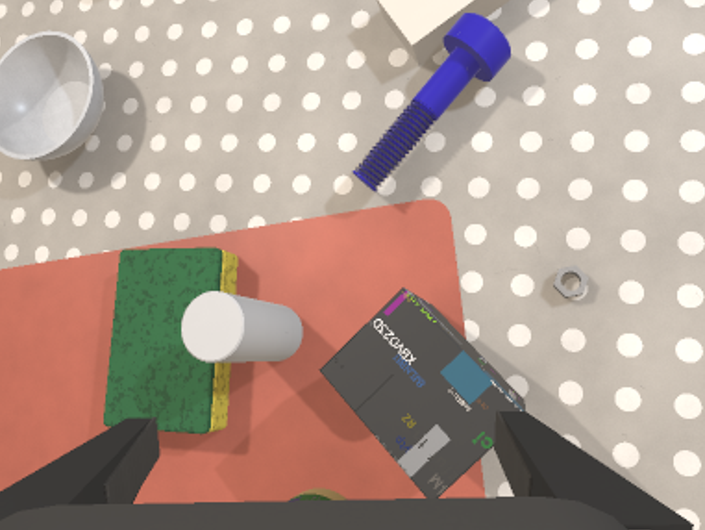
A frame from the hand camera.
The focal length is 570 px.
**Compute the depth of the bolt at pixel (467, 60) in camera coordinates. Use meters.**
roughly 0.325 meters

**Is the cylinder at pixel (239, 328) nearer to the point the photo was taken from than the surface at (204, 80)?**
yes

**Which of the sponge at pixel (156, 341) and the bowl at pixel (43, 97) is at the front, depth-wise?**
the sponge

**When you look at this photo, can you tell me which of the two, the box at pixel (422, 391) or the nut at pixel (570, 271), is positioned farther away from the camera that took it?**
the nut

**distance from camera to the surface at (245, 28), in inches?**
roughly 16.0 inches

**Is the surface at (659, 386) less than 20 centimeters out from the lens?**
no

